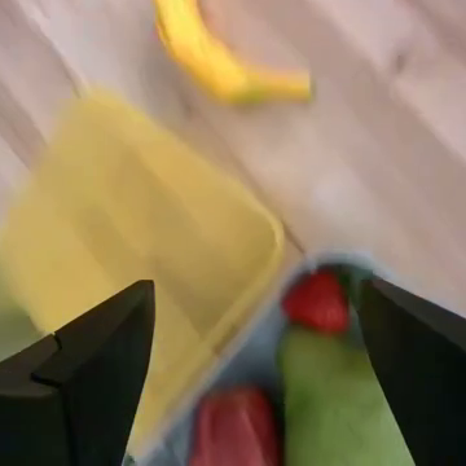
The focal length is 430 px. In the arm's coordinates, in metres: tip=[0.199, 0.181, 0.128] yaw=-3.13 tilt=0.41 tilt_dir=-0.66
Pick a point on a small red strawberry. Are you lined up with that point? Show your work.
Small red strawberry: at (316, 302)
Spot straight below the gripper: (323, 238)
Gap right in the image: about 0.000 m
Gap up in the image: about -0.029 m
Image right, in the arm's axes = (cos(yaw), sin(yaw)) = (cos(-3.13), sin(-3.13)) = (-1.000, -0.012)
Image up, in the arm's axes = (-sin(yaw), cos(yaw)) = (0.012, -1.000)
Move = gap right * image right + gap up * image up = 0.000 * (-1.000, -0.012) + (-0.029) * (0.012, -1.000) = (0.000, 0.029) m
New position = tip + move = (0.199, 0.181) + (0.000, 0.029) = (0.199, 0.210) m
Distance to move = sqrt(0.000^2 + 0.029^2) = 0.029 m
Lined up (within 0.02 m)? 0.029 >= 0.02, so no
